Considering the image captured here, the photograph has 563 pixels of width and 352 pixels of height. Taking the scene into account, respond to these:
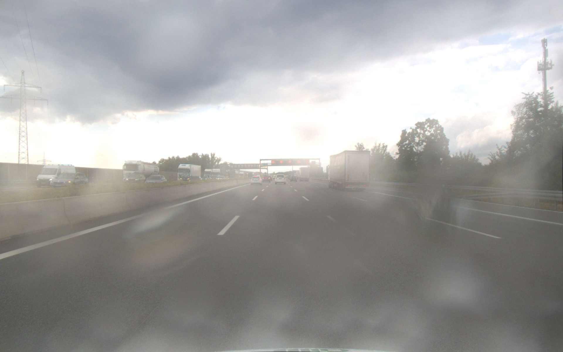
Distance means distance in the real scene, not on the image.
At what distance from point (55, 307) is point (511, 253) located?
8.24 meters

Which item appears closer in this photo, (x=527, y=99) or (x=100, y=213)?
(x=100, y=213)

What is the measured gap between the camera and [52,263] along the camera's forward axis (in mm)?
8223

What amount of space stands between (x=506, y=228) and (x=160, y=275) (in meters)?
11.1

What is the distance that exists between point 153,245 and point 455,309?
22.8ft

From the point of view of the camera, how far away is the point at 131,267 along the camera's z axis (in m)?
7.84

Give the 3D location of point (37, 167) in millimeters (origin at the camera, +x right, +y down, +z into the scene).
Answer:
(-37345, -749, 70971)

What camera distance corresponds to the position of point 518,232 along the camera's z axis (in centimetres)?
1325

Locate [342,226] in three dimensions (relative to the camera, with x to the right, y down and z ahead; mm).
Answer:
(1704, 1541, 14459)

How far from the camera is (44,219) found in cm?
1294

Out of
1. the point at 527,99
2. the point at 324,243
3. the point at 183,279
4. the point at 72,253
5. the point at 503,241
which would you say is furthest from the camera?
the point at 527,99

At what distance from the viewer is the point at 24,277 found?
7.06 m

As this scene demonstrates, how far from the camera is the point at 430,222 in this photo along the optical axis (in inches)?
626

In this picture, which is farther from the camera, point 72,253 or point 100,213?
point 100,213

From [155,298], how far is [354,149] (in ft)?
137

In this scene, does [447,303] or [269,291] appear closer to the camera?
[447,303]

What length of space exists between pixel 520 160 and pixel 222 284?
50.8 m

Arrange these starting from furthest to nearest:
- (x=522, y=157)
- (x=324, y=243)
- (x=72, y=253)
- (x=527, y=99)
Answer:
(x=527, y=99) > (x=522, y=157) > (x=324, y=243) > (x=72, y=253)

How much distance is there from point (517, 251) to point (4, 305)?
29.8ft

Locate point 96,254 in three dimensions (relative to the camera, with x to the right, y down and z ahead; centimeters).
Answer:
(-363, 148, 908)

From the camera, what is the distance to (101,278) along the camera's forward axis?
7.09m

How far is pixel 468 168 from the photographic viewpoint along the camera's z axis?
5024 centimetres

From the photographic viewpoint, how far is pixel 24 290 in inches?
247
